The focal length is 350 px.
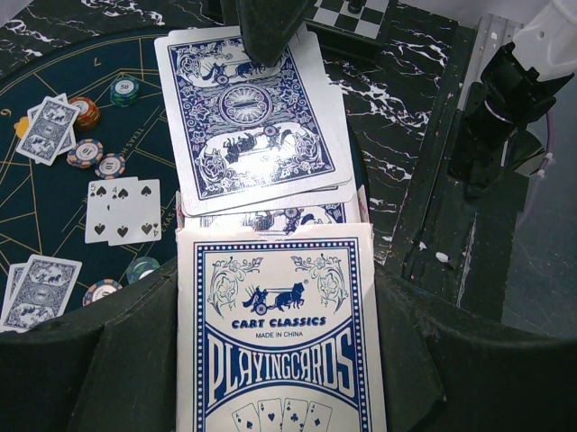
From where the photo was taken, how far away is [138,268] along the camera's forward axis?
41.7 cm

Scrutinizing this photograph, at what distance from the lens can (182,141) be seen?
134 millimetres

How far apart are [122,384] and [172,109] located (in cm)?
10.2

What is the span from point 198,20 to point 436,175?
1.571 ft

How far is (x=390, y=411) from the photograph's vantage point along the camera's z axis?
0.104 meters

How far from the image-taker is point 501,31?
2.150 ft

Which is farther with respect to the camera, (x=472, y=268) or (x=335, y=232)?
(x=472, y=268)

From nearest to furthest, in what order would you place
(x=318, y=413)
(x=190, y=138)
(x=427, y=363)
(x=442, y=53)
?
1. (x=427, y=363)
2. (x=318, y=413)
3. (x=190, y=138)
4. (x=442, y=53)

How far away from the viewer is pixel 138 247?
43.1cm

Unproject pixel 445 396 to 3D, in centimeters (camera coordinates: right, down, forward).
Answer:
(3.3, 3.6, 7.0)

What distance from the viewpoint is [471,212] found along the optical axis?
0.491 m

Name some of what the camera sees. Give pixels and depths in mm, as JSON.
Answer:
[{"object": "top card", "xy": [247, 117], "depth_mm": 139}, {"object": "card box", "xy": [279, 351], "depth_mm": 109}]

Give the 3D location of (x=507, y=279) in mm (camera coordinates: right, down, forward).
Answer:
(292, 79, 453)

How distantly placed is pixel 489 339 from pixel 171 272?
92 millimetres

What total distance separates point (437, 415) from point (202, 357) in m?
0.066

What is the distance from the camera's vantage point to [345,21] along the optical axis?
581mm

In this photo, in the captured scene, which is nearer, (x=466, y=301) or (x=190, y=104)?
(x=190, y=104)

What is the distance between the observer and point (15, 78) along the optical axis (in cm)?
52.7
